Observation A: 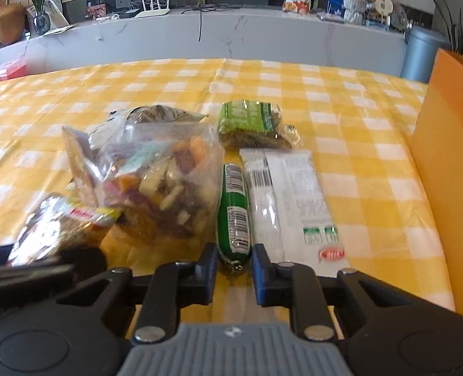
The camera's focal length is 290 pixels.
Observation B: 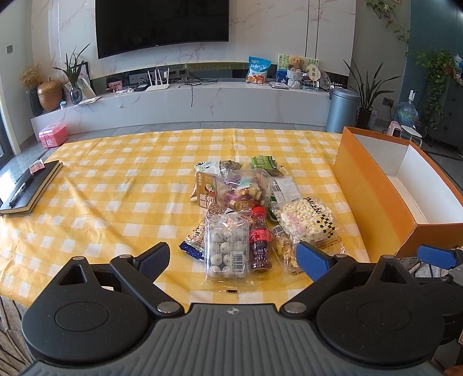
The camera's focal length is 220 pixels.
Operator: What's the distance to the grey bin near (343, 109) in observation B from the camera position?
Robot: Approximately 56.1 inches
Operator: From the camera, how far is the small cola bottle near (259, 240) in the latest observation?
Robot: Approximately 10.9 inches
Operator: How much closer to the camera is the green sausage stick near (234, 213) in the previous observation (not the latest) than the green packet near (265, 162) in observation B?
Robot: 10.7 inches
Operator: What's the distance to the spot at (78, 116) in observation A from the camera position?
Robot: Approximately 12.3 inches
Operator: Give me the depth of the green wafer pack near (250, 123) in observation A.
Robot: Approximately 9.4 inches
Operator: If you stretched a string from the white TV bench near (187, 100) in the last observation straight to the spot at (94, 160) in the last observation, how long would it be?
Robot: Approximately 49.6 inches
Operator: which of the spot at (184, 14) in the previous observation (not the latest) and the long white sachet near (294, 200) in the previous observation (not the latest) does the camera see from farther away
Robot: The spot at (184, 14) in the previous observation (not the latest)
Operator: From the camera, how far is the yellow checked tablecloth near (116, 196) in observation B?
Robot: Approximately 15.1 inches
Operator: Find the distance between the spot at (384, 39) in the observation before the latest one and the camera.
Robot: Approximately 48.5 inches
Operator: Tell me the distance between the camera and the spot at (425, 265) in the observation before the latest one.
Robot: Approximately 6.3 inches
